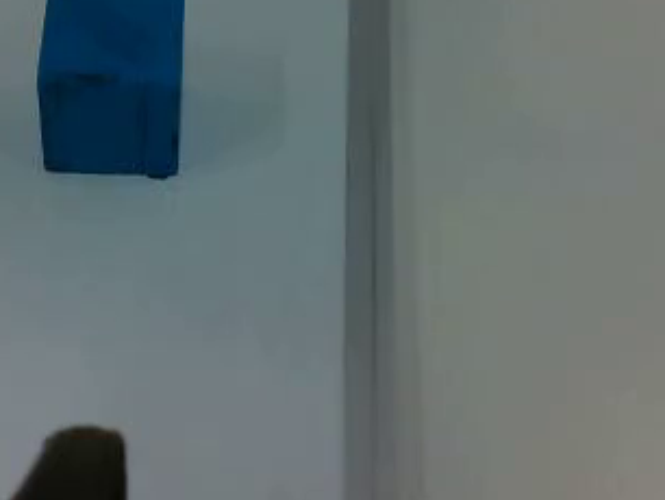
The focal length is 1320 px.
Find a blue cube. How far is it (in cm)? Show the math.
Location: (114, 81)
Edges: (37, 77), (181, 80)
Span in pixels = √((181 - 37)² + (80 - 77)²) = 144 px
Actual span ≈ 4.9 cm
Distance = focal length × actual span / span in pixels = 1320 × 4.9 / 144 = 44.9 cm
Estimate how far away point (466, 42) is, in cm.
52.9
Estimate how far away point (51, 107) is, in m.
0.460
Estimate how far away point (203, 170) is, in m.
0.485
